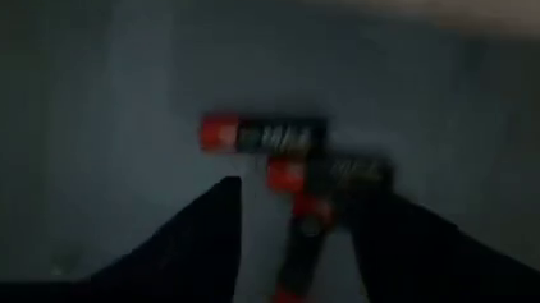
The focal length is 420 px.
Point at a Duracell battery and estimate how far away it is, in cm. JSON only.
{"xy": [233, 134], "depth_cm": 16.6}
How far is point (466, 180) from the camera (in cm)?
16.8
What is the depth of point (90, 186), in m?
0.19
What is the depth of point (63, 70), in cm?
17.5
